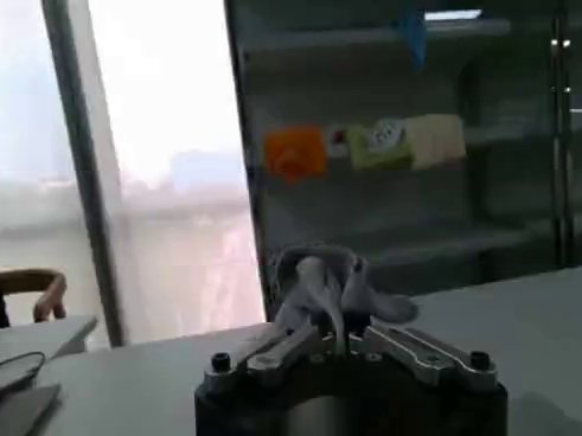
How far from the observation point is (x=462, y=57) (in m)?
1.454

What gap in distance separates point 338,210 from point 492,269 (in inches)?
27.85

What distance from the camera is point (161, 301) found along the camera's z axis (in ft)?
5.838

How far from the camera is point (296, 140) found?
116.1cm

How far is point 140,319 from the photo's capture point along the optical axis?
178.3 cm

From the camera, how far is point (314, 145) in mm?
1171

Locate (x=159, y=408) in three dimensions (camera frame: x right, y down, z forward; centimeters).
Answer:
(-15.2, 22.1, 45.8)

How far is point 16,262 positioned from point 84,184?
46.1cm

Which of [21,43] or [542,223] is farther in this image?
[21,43]

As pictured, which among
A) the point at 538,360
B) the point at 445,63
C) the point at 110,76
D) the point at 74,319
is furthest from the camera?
the point at 110,76

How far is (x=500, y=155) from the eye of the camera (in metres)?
1.534

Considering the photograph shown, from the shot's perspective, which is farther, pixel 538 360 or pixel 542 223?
pixel 542 223

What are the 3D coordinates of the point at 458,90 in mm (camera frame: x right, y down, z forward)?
(696, -529, 1586)

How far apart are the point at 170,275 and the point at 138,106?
738 mm

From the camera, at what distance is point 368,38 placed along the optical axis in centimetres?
119.0

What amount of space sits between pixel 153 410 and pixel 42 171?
158.7 cm

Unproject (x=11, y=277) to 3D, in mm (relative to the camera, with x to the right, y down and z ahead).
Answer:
(-1091, 235, 1583)

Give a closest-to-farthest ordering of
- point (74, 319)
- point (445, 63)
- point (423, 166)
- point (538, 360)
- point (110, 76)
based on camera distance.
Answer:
point (538, 360) < point (74, 319) < point (423, 166) < point (445, 63) < point (110, 76)

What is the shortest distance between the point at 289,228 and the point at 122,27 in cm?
107.0

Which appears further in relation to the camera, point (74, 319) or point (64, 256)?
point (64, 256)

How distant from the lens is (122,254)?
68.80 inches

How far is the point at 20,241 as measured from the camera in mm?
1731

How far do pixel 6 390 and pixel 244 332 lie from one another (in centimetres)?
31.8
